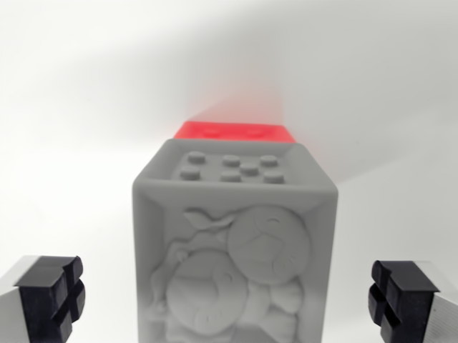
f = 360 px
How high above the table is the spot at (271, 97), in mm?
Its height is 0 mm.
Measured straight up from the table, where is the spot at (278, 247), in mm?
Its height is 106 mm.
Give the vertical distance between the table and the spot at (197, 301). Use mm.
Its height is 106 mm.
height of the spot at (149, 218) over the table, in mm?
It's 108 mm up.
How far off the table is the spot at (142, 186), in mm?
Its height is 108 mm.
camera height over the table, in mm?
It's 198 mm up.
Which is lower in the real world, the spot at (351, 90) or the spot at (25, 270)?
It's the spot at (351, 90).
